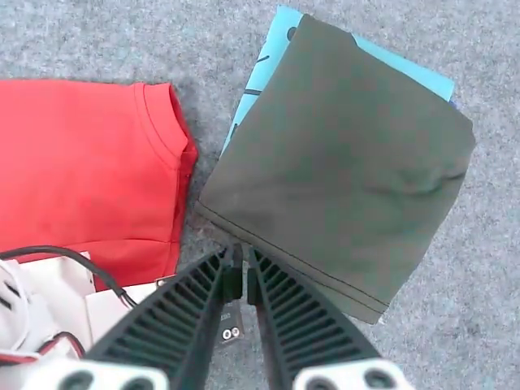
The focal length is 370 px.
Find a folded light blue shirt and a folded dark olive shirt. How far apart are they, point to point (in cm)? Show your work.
Folded light blue shirt: pixel (278, 39), depth ≈ 26.8 cm
Folded dark olive shirt: pixel (342, 171), depth ≈ 25.9 cm
Gap across the image ≈ 10.7 cm
Depth gap = 26.8 − 25.9 = 0.9 cm
Total distance = √(gap across the image² + depth gap²) = √(10.7² + 0.9²) = 10.7 cm
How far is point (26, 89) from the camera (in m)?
0.261
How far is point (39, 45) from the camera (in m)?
0.278
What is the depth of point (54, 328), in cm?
24.7
